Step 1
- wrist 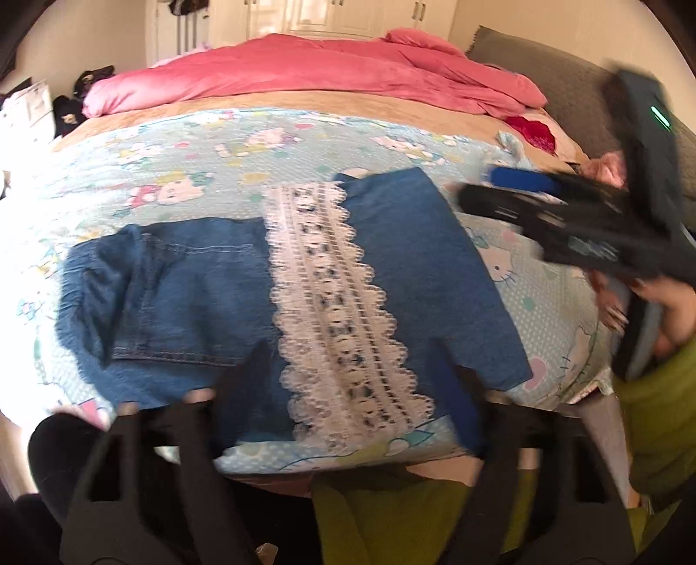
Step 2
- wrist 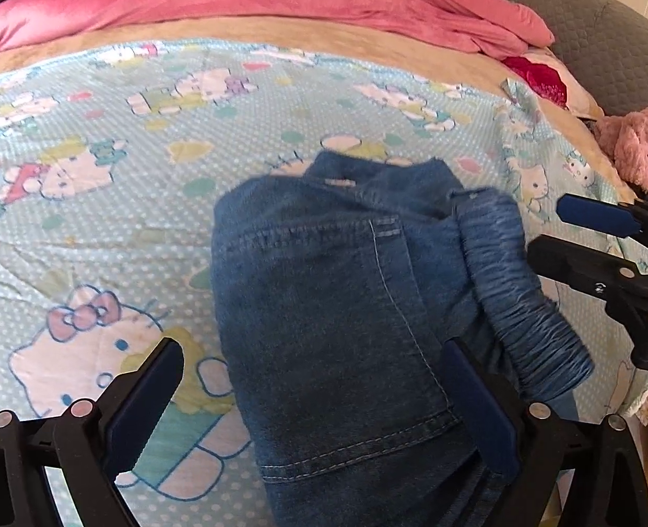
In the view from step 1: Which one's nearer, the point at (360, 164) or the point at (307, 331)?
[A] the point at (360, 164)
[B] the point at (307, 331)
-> B
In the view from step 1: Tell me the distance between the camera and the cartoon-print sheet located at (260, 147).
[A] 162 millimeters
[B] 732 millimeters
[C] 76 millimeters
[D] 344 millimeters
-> D
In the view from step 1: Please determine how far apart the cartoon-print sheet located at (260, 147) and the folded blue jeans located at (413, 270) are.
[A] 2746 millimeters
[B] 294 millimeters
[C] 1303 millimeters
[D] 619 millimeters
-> B
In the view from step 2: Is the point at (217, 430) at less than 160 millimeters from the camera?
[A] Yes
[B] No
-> A
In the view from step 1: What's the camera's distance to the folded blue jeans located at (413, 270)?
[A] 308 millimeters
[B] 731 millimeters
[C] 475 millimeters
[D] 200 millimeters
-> D
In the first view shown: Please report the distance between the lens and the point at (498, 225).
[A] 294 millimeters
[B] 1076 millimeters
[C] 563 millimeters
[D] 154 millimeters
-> A
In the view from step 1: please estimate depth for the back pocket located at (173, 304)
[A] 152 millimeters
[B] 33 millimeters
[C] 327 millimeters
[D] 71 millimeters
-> A
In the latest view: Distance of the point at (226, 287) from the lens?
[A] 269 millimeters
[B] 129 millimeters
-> B
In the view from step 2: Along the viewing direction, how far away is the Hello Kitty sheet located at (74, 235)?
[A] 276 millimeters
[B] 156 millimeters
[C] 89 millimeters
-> B
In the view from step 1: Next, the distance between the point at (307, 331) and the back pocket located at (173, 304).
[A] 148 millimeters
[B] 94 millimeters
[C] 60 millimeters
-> B
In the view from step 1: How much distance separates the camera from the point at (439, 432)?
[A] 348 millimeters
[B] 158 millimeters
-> B
